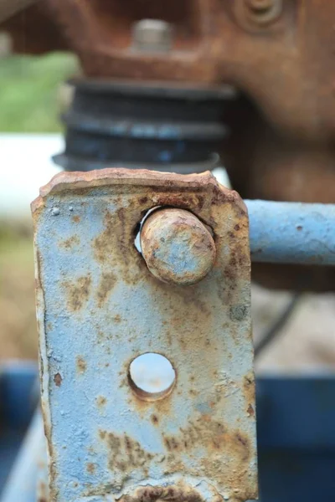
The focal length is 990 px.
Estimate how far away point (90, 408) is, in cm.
33.0
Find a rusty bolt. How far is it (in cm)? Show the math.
Pixel: (177, 247)
Edge pixels: (151, 214), (202, 278)
Size in pixels = sqrt((202 - 151)^2 + (278 - 214)^2) = 82 px
Actual size: about 2.5 cm
Depth = focal length * actual size / size in pixels = 990 * 2.5 / 82 = 30.2 cm
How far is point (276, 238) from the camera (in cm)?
35.9
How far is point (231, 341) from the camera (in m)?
0.33
